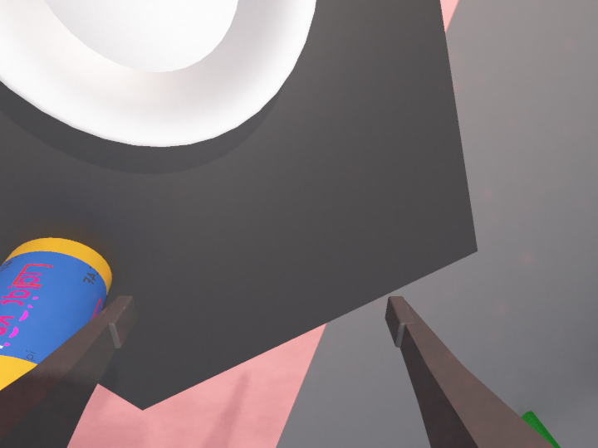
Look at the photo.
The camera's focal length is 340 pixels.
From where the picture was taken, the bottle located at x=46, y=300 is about 187 mm away.
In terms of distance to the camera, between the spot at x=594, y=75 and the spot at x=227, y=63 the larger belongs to the spot at x=594, y=75.
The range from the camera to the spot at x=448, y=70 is 221 mm.
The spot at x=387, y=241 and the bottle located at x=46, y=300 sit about 241 mm from each other.
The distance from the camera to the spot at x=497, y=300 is 1650 mm.
